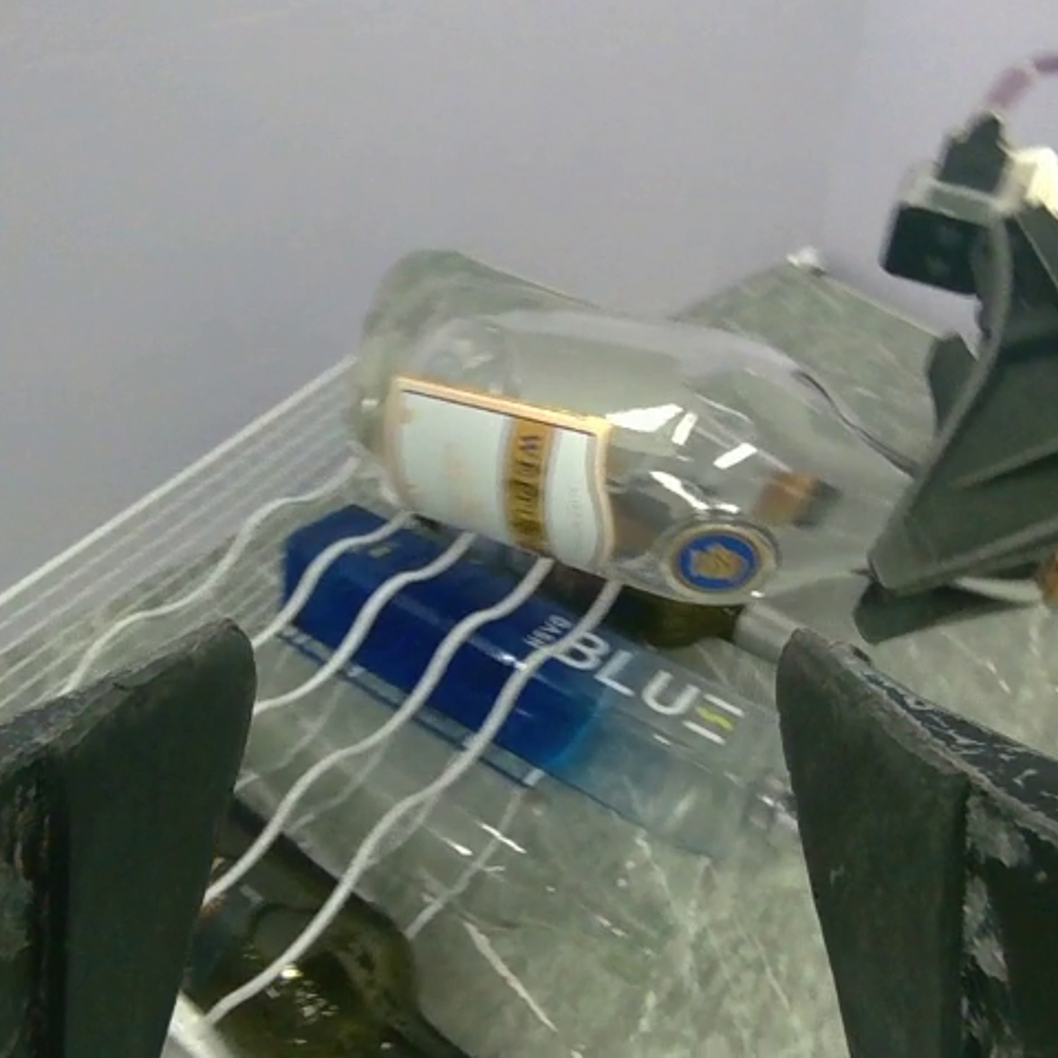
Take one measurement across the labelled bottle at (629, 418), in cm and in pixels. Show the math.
Real size ~ 8.6 cm
Edges: (580, 567), (661, 322)
Size in the image = sqrt((661 - 580)**2 + (567 - 322)**2) = 258 px
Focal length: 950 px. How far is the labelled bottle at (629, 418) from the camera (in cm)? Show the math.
Depth = focal length * real size / size in the image = 950 * 8.6 / 258 = 31.7 cm
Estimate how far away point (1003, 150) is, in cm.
32.2
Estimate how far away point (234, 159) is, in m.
0.510
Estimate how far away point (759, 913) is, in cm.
45.2
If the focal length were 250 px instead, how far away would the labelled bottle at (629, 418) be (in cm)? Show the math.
Depth = focal length * real size / size in the image = 250 * 8.6 / 258 = 8.3 cm
